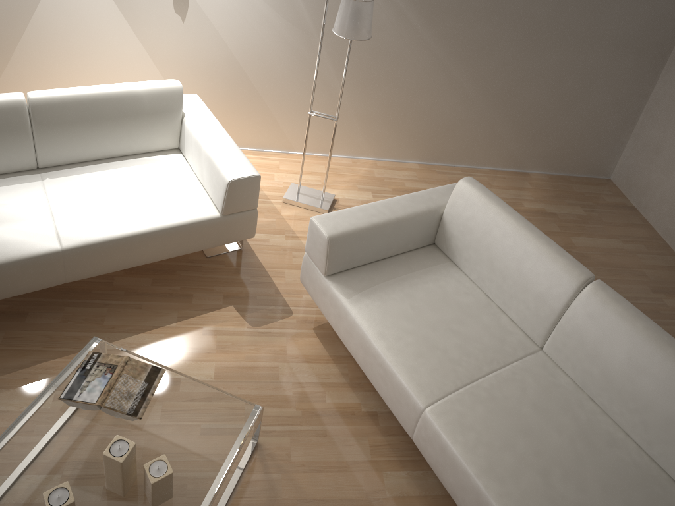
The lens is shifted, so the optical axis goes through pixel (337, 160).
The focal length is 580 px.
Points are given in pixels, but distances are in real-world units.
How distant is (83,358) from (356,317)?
103cm

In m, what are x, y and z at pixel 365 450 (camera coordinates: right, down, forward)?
(0.11, 1.13, 2.25)

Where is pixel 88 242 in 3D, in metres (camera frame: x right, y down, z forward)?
(-1.05, 0.35, 2.43)

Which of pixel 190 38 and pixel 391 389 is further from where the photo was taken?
pixel 190 38

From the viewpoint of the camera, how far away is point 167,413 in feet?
6.49

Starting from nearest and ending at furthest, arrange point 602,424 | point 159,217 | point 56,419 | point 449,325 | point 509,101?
point 56,419, point 602,424, point 449,325, point 159,217, point 509,101

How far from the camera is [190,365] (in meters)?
2.44

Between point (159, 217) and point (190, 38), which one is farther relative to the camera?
point (190, 38)

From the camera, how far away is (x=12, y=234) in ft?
7.79

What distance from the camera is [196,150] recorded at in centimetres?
291

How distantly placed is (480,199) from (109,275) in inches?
70.8

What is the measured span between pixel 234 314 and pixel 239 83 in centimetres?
157

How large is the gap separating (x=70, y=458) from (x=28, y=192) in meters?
1.26

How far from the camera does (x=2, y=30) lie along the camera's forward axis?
3365mm

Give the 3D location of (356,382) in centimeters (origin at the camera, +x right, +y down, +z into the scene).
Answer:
(8, 96, 250)

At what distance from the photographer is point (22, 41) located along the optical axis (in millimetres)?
3409

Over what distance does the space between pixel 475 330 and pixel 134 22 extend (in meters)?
2.56

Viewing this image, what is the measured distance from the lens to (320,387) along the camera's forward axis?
2.45m

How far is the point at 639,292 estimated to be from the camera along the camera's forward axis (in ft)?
10.9

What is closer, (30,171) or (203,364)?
(203,364)

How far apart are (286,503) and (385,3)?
8.74ft

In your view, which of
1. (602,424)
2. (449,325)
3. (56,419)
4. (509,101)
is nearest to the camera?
(56,419)

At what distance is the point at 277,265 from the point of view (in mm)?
3045
